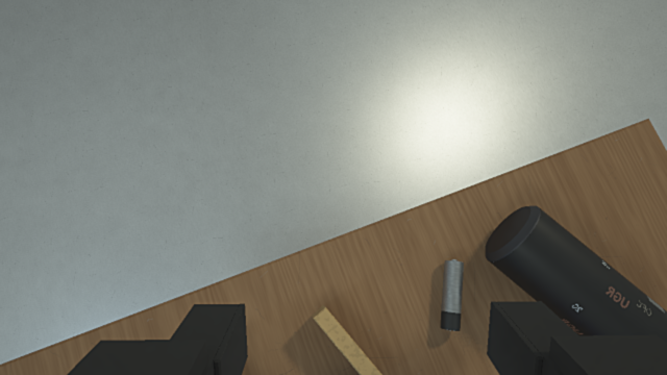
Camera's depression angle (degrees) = 76
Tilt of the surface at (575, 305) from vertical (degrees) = 43
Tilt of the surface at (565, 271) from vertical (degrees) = 72
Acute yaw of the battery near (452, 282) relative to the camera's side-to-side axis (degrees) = 82
